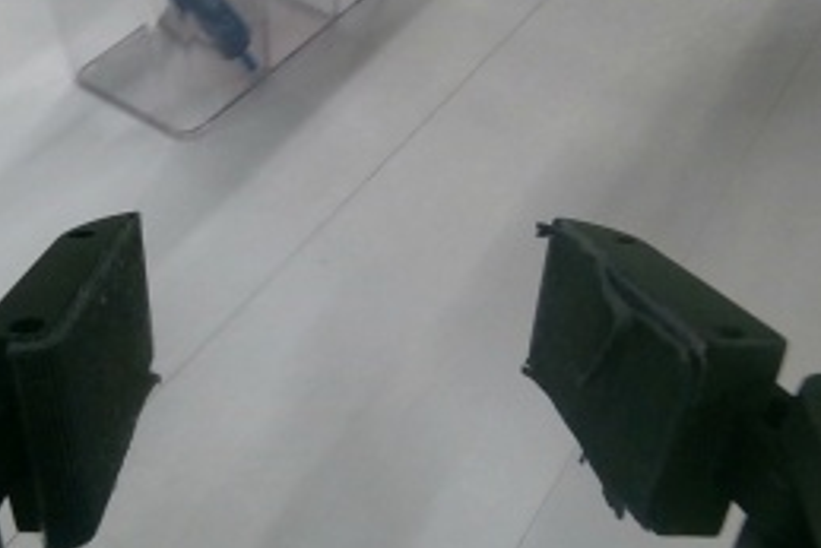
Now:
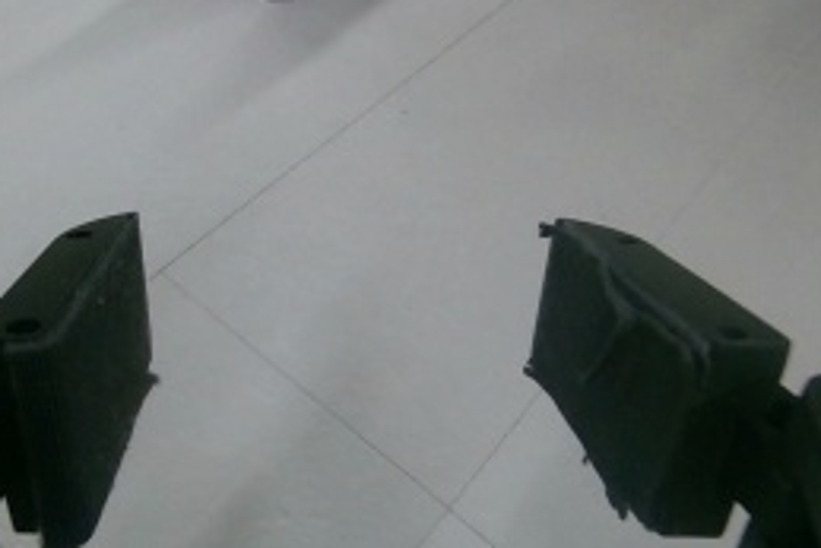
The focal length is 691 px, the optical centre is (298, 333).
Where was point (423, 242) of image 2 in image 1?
[346, 426]
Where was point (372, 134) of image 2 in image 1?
[288, 295]
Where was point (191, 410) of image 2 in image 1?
out of view
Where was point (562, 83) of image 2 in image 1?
[492, 210]
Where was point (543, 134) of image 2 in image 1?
[474, 276]
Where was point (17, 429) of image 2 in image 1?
on the gripper
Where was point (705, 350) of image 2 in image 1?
on the gripper
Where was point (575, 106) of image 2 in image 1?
[507, 236]
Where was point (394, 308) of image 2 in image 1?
[317, 514]
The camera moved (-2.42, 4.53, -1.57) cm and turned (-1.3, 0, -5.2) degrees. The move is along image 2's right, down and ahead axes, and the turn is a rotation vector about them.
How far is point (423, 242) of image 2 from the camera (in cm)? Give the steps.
In image 1: (346, 426)
Lens distortion: small
Without the rotation = (346, 426) rotated by (1.3, 0, 5.2) degrees = (338, 414)
Disparity in y = 414 - 242 = 172 px
Pixels from centre = 414 - 333 = 81 px
Depth = (focal length * move down - pixels from centre * move ahead) / disparity = (691 * 4.53 - 81 * (-1.57)) / 172 = (3130.23 - (-127.17)) / 172 = 3257.4 / 172 = 18.9 cm
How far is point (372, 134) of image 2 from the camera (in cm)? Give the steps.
In image 1: (288, 295)
Lens distortion: small
Without the rotation = (288, 295) rotated by (1.3, 0, 5.2) degrees = (292, 279)
Disparity in y = 279 - 134 = 145 px
Pixels from centre = 279 - 333 = -54 px
Depth = (focal length * move down - pixels from centre * move ahead) / disparity = (691 * 4.53 - (-54) * (-1.57)) / 145 = (3130.23 - 84.78) / 145 = 3045.45 / 145 = 21.0 cm
